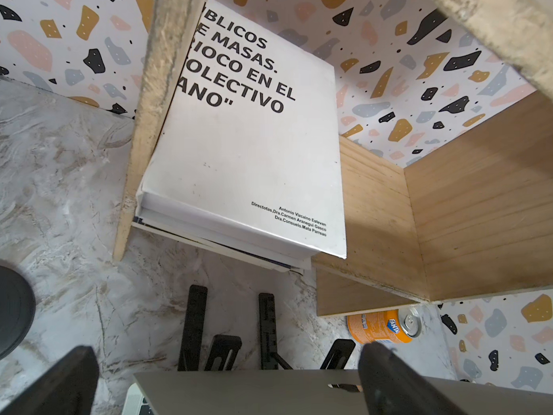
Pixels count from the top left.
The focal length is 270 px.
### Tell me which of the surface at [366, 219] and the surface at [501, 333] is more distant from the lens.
The surface at [501, 333], it's more distant.

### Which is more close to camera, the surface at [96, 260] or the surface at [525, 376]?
Looks like the surface at [96, 260].

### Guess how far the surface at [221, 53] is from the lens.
Roughly 22.7 centimeters.

